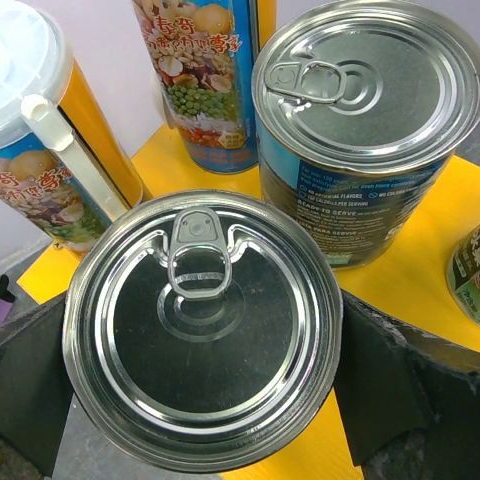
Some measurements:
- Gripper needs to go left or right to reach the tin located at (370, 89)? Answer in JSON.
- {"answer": "right"}
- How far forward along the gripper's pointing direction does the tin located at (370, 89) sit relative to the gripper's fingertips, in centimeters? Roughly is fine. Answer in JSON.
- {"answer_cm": 6}
